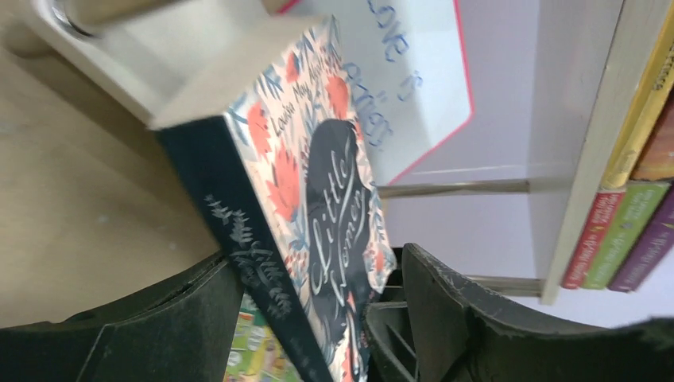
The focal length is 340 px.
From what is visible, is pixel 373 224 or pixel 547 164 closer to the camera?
pixel 373 224

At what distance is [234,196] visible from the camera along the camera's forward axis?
0.336 ft

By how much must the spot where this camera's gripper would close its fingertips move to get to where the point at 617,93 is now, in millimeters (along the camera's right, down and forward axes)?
(139, -73, 13)

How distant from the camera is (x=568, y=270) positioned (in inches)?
13.04

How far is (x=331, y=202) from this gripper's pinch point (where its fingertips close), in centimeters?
3.3

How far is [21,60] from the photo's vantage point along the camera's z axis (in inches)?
8.85

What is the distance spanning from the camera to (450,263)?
86.1 cm

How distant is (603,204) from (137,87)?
1.087 ft

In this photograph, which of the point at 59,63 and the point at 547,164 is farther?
the point at 547,164

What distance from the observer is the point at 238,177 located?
9.9 cm

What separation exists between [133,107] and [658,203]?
366mm

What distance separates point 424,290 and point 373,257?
13.4 cm

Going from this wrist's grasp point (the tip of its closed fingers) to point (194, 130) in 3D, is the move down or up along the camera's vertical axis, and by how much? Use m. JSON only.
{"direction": "up", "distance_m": 0.042}

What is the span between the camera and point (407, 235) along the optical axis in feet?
3.102

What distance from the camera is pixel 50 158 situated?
23.7 cm

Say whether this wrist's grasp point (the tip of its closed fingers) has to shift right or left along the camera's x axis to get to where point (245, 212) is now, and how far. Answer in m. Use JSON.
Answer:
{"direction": "left", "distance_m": 0.022}

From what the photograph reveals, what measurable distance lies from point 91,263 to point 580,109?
0.351 m

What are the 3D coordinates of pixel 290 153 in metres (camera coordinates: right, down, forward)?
(-0.020, -0.015, 0.129)

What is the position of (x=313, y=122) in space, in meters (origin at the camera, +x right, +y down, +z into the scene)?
(-0.013, -0.032, 0.155)

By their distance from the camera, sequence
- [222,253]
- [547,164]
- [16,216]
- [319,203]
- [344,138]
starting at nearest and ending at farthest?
[222,253]
[319,203]
[344,138]
[16,216]
[547,164]

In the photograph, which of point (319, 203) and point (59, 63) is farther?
point (59, 63)

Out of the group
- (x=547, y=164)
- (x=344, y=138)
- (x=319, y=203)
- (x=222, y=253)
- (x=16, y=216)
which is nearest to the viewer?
(x=222, y=253)

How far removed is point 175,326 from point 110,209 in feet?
0.785

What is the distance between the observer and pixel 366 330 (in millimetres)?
218

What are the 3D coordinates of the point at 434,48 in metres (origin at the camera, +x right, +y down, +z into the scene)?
(0.146, -0.229, 0.537)

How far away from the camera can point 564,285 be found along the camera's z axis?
1.189 ft

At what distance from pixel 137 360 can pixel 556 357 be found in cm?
7.5
